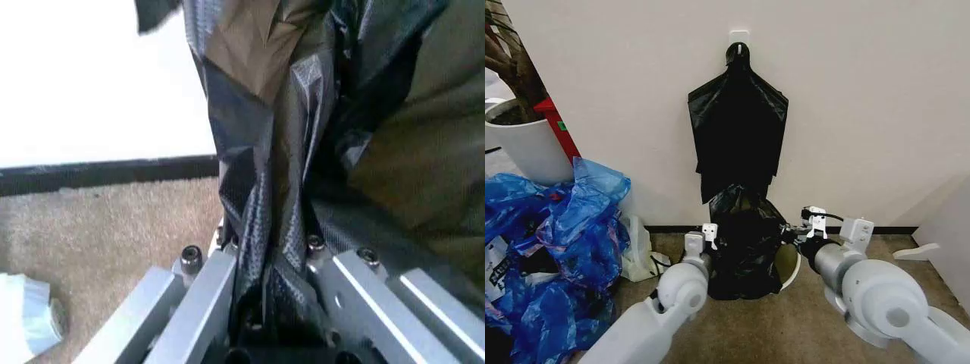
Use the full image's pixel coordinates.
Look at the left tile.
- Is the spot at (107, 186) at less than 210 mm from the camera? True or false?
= False.
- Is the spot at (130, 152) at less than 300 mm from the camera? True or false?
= False.
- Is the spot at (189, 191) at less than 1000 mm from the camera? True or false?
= True.
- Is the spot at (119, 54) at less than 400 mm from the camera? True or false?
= True.
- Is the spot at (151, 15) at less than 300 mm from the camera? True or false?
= True.
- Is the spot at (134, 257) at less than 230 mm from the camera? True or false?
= False.
